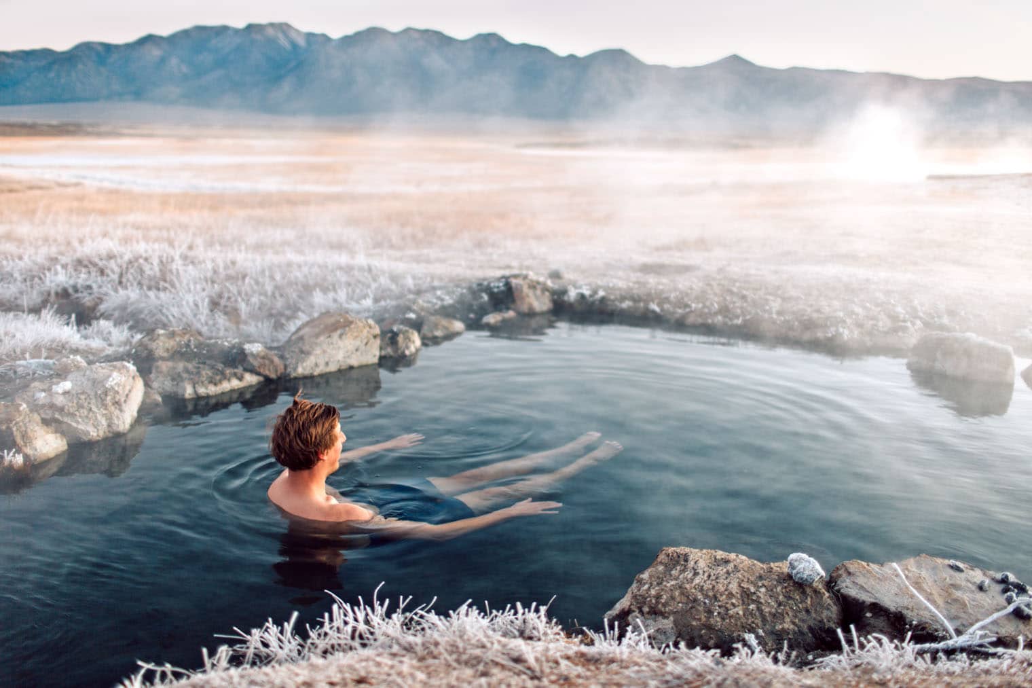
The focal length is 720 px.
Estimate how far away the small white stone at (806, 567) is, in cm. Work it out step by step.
Endpoints: (787, 571), (824, 571)
Physical span ~ 17.4 cm
Apparent span = 824 - 787 = 37 px
Distance from the camera = focal length * physical span / apparent span = 720 * 17.4 / 37 = 338.6 cm
